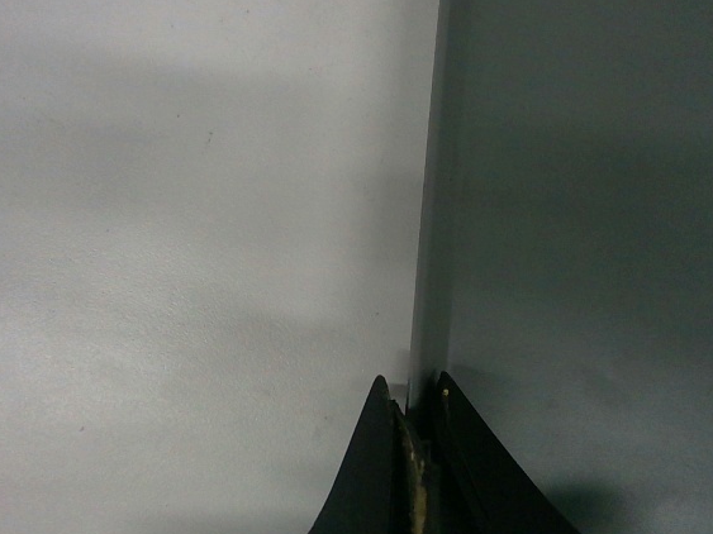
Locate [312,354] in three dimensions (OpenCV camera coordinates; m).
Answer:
(-0.010, 0.020, 0.114)

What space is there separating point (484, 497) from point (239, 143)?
0.306 ft

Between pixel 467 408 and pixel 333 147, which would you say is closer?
pixel 467 408

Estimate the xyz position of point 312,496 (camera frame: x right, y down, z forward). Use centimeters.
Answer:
(-1.0, 5.0, 11.0)

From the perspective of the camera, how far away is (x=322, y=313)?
0.379 ft

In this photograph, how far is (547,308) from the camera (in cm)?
10.6

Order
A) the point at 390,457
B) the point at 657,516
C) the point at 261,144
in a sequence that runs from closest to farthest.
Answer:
the point at 390,457 → the point at 657,516 → the point at 261,144

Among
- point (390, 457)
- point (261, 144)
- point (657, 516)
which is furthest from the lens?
point (261, 144)

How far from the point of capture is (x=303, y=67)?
4.97 inches

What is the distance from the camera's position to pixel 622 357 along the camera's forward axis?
0.343 feet

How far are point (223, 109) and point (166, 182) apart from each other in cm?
2.2

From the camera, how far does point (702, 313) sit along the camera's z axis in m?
0.107

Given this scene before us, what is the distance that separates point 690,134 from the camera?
4.53 inches

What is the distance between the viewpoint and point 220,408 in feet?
0.372

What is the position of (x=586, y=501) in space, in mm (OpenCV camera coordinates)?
(46, 47, 100)

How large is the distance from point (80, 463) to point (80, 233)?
0.171 ft

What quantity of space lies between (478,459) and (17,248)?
0.366 ft

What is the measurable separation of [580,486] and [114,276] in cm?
11.0

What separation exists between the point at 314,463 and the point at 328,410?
12mm

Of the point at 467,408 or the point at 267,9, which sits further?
the point at 267,9

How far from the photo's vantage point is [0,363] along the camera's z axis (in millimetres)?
115

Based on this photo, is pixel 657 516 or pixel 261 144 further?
pixel 261 144

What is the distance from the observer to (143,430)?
11.3 cm
